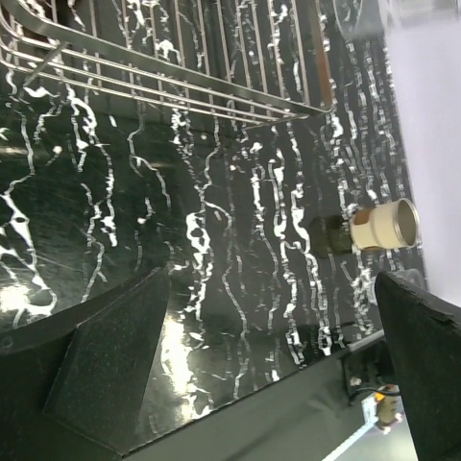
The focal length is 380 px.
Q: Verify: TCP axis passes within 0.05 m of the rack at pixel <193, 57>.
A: no
